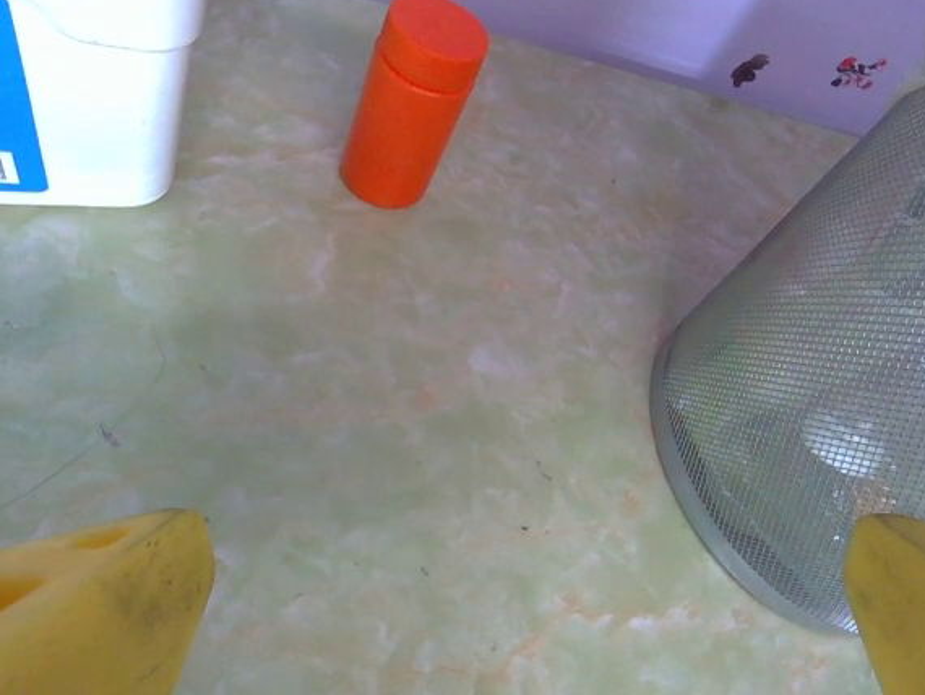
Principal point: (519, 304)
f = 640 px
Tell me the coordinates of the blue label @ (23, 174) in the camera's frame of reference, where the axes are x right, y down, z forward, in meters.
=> -0.204, -0.053, 0.259
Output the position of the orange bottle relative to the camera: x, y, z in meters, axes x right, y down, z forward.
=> -0.041, -0.119, 0.293
